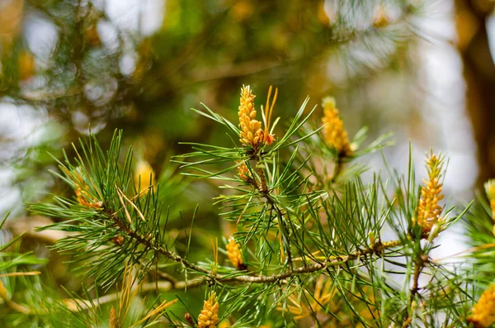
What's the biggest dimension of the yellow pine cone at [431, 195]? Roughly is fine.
4 cm
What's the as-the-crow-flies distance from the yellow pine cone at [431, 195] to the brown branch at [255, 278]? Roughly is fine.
10 cm
